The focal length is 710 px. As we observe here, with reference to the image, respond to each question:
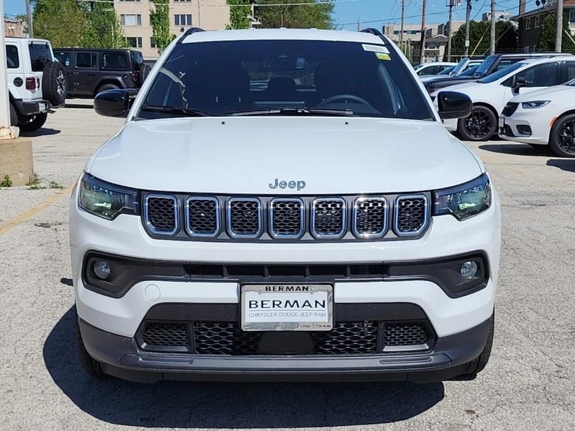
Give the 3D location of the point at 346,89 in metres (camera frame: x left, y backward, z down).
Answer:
(-0.35, -4.16, -0.74)

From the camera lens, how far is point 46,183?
9.09m

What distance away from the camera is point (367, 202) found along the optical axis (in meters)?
2.69

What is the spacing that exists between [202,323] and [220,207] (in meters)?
0.45

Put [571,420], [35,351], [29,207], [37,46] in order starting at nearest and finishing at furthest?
[571,420] < [35,351] < [29,207] < [37,46]

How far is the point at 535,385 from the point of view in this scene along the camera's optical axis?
11.3ft

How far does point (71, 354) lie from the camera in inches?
149

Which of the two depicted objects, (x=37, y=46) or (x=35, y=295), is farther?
(x=37, y=46)

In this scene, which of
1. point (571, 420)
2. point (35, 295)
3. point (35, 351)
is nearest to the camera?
point (571, 420)

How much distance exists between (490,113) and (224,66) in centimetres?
1094

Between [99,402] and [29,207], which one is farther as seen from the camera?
[29,207]

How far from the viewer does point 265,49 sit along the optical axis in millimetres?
4359

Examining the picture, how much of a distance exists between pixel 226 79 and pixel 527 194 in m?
5.57

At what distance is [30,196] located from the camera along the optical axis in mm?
8164

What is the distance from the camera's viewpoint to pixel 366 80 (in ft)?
13.8

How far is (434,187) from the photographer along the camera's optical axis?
9.04 ft

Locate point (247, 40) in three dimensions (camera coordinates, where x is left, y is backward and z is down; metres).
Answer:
(0.26, -4.48, -1.11)

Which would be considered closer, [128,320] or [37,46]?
[128,320]

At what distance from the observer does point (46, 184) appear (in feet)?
29.6

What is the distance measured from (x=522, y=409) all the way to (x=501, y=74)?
487 inches

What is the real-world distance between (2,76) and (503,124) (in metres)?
8.35

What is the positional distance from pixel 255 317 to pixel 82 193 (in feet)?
3.03

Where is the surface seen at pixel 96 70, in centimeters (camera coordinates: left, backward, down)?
(651, -2412, -495)
